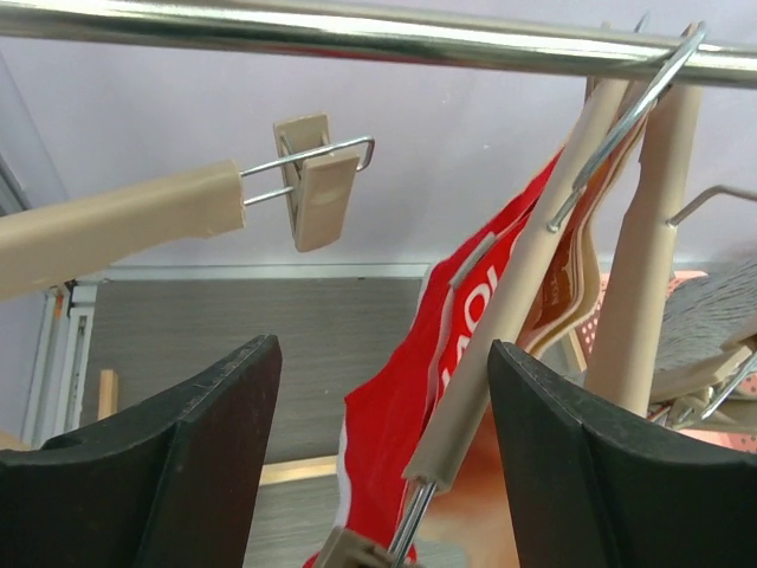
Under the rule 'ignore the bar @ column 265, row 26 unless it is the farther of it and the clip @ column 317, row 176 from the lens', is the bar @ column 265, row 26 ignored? Yes
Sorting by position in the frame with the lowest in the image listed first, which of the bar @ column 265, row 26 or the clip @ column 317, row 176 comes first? The clip
